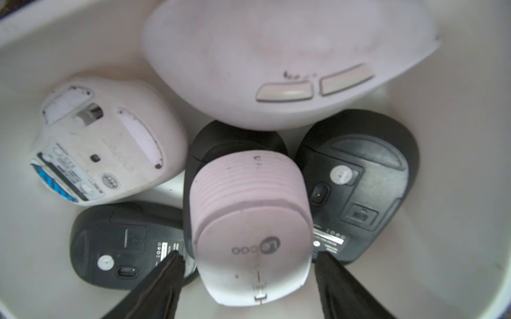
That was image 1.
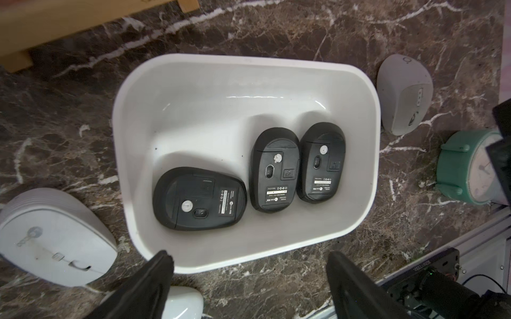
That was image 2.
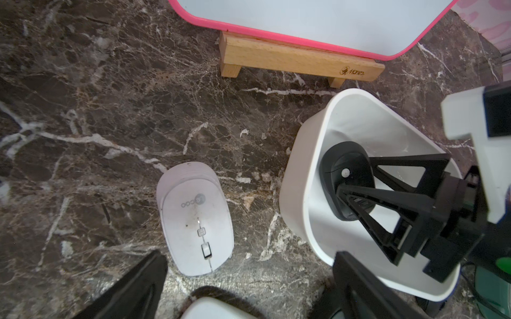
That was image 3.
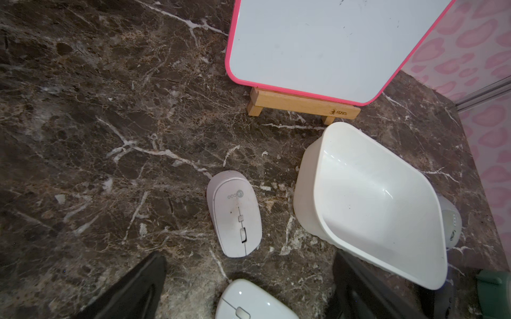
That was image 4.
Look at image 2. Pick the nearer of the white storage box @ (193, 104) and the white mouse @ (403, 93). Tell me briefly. It looks like the white storage box is nearer.
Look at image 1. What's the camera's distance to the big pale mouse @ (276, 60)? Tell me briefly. 2.1 in from the camera.
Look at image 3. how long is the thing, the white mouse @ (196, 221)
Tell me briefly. It's about 3.9 in long.
